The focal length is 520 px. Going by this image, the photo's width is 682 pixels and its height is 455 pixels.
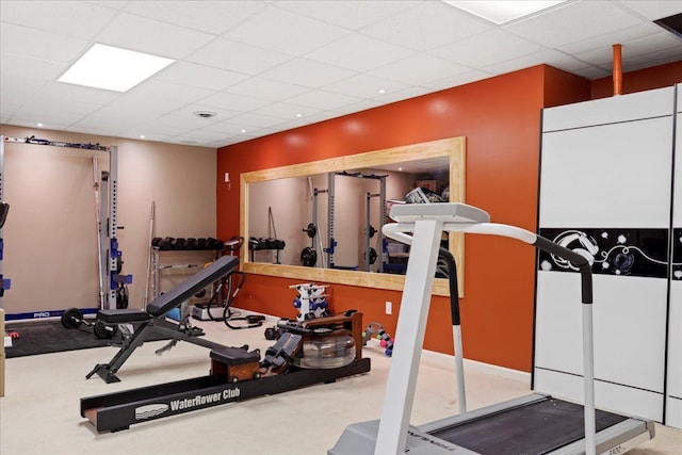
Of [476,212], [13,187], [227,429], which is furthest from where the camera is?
[13,187]

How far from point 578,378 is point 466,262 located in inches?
55.1

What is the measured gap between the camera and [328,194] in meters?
6.68

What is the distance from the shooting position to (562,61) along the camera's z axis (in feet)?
14.1

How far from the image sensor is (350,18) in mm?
3418

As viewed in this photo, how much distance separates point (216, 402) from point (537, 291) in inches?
102

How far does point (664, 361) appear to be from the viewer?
3.47m

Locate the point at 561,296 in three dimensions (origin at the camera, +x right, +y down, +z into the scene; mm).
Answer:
(1693, 533, 4031)

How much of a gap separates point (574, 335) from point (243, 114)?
4314 mm

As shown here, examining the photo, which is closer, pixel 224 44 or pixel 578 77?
pixel 224 44

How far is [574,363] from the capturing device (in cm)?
391

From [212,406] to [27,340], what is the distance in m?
3.39

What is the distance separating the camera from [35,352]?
529cm

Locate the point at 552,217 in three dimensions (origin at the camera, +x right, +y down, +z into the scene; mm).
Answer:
(1677, -76, 4152)

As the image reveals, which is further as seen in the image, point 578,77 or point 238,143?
point 238,143

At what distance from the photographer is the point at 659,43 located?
3885 mm

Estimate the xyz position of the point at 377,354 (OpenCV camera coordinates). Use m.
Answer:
(0.38, 1.30, 5.39)

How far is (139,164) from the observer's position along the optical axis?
8.10 meters

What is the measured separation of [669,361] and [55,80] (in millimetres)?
5521

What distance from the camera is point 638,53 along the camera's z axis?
4.12m

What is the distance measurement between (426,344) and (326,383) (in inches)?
51.8

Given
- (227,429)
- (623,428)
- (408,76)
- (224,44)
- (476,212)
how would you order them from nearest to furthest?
(476,212) → (623,428) → (227,429) → (224,44) → (408,76)

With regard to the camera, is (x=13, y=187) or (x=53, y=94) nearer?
(x=53, y=94)
